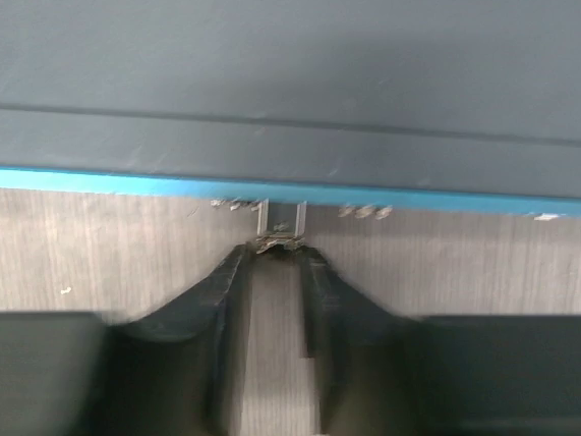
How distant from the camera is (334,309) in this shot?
0.087m

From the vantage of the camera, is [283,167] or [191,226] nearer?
[283,167]

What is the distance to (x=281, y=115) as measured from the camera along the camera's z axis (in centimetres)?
9.7

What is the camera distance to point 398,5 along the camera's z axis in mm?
95

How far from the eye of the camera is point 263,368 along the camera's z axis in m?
0.167

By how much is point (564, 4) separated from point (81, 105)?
0.122m

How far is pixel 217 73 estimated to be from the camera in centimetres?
9.4

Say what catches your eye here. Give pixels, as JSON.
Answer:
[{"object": "small clear plug", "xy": [281, 224]}]

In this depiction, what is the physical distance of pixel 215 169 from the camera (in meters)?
0.099

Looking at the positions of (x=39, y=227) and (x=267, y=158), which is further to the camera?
(x=39, y=227)

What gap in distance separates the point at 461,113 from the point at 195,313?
0.080 m

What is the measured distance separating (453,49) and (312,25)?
1.38 inches

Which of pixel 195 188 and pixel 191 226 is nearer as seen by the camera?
pixel 195 188

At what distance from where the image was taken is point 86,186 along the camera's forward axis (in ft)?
0.327

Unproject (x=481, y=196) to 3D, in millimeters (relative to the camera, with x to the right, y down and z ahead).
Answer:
(50, -6, 104)

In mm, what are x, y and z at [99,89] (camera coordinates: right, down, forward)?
(-46, -31, 93)

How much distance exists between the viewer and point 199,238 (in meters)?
0.152

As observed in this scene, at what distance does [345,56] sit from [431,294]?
0.356ft
